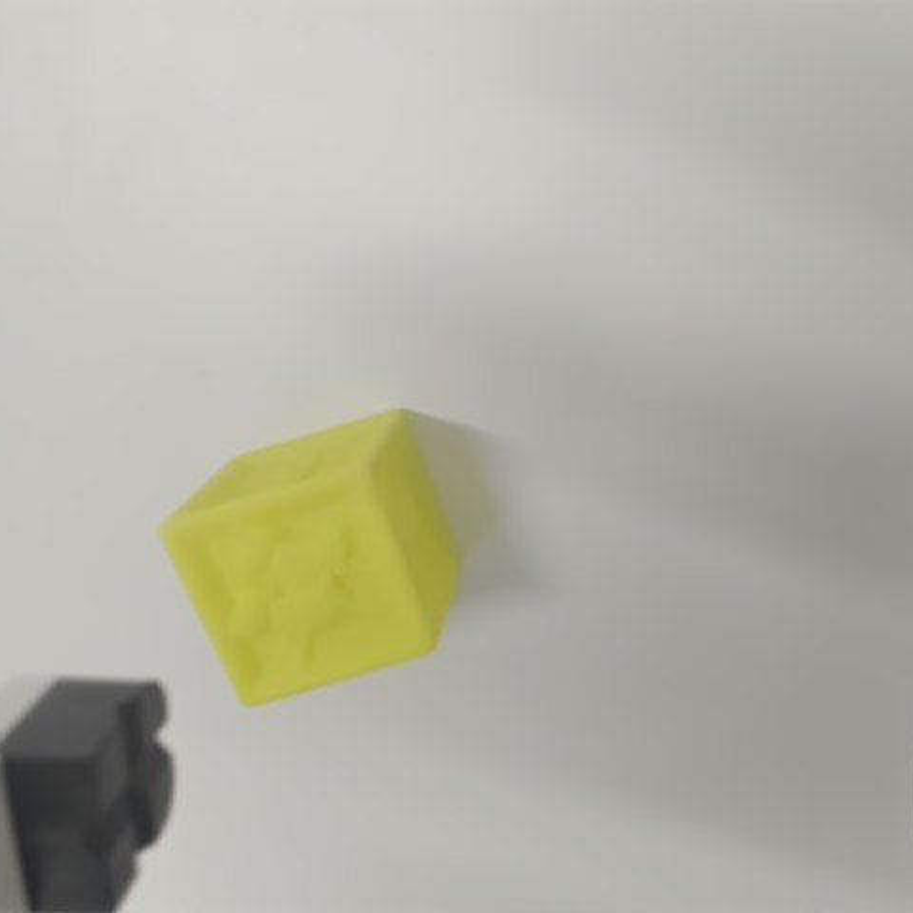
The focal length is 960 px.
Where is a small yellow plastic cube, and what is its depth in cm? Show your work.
Pixel: (314, 552)
Endpoints: (192, 601), (443, 517)
Span in the image = √((443 - 192)² + (601 - 517)²) = 265 px
True span ≈ 7.2 cm
Distance from the camera = focal length × true span / span in the image = 960 × 7.2 / 265 = 26.1 cm
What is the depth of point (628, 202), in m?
0.263
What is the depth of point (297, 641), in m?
0.248
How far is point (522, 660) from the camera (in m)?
0.309
